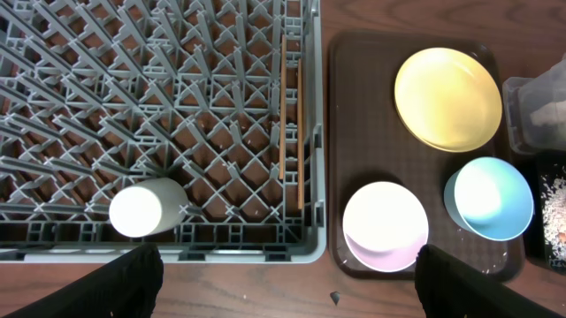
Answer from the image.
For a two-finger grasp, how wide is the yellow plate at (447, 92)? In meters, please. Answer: About 0.184 m across.
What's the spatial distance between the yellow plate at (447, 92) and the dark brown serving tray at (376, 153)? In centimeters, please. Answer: Around 17.1 cm, point to point.
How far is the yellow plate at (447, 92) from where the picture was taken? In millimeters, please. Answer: Somewhere near 488 mm.
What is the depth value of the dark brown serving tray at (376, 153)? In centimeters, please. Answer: Around 45.7 cm.
